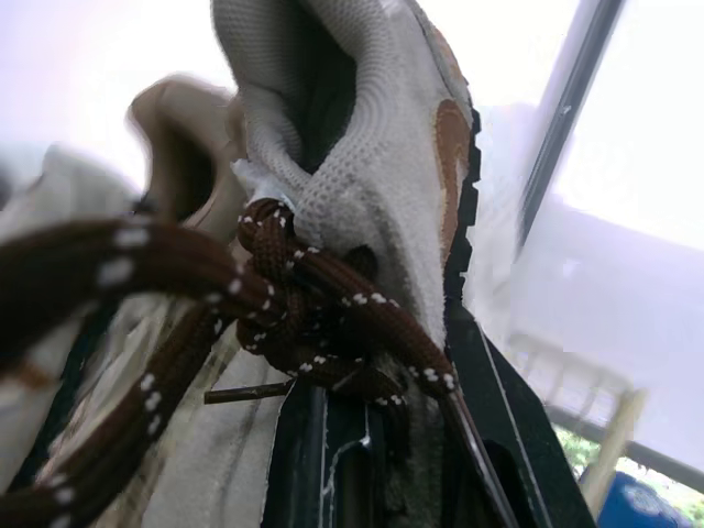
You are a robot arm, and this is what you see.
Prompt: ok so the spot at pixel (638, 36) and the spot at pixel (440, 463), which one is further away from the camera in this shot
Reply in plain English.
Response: When the spot at pixel (638, 36) and the spot at pixel (440, 463) are compared by camera distance, the farther is the spot at pixel (638, 36).

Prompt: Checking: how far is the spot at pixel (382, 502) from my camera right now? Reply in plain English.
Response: Along the camera's viewing axis, the spot at pixel (382, 502) is 6.4 cm out.

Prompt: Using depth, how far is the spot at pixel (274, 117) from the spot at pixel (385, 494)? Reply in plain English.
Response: The distance separating the spot at pixel (274, 117) and the spot at pixel (385, 494) is roughly 7.1 cm.

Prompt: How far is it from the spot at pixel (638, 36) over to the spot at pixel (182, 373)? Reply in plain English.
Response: In the real scene, the spot at pixel (638, 36) and the spot at pixel (182, 373) are separated by 75.5 cm, point to point.

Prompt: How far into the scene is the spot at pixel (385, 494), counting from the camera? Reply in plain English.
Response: The estimated depth of the spot at pixel (385, 494) from the camera is 6.7 cm.

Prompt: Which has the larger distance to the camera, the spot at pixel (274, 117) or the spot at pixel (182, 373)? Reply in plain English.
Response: Between the spot at pixel (182, 373) and the spot at pixel (274, 117), the one that lies farther from the camera is the spot at pixel (274, 117).

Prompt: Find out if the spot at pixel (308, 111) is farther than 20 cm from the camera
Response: nope

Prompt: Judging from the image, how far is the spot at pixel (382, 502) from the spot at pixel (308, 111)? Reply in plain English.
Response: Taking depth into account, the spot at pixel (382, 502) and the spot at pixel (308, 111) are 7.4 cm apart.

